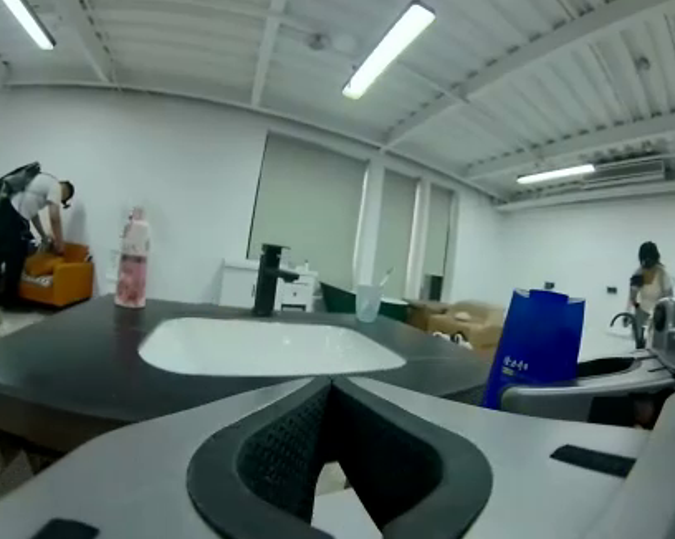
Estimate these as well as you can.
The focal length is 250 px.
What's the distance from my viewpoint to point (124,126)? Report lengths in feet. 7.0 feet.
Q: distance between point (533,154) and point (258,228)? Report lengths in feet. That's roughly 12.5 feet.
I want to know how far point (533,154) is from the camera. Report lengths in feet. 9.0 feet or so.
Along the viewing direction, how far away is point (260,209)? Report lengths in feet. Point (260,209) sits about 9.7 feet away.
Is distance camera to point (189,200) smaller than 3 feet? (Y/N) N
How far is it from point (260,209) over to point (141,197)? Report lengths in feet. Looks like 4.7 feet.
Tell me which of point (348,113) and point (141,197) is more distant from the lens. Point (348,113) lies farther out.
distance from camera to point (258,228)? Report lengths in feet. Around 9.8 feet.
